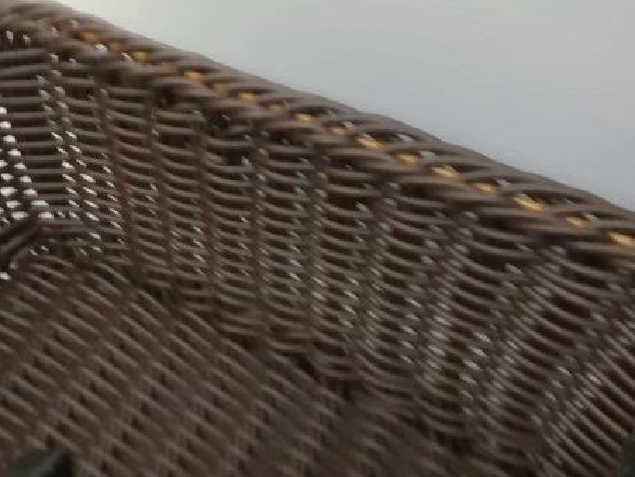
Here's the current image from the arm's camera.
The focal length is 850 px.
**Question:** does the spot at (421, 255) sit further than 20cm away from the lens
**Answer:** yes

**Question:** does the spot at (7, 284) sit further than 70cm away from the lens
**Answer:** no

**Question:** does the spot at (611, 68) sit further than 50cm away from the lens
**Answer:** no

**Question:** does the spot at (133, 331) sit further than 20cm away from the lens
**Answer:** yes

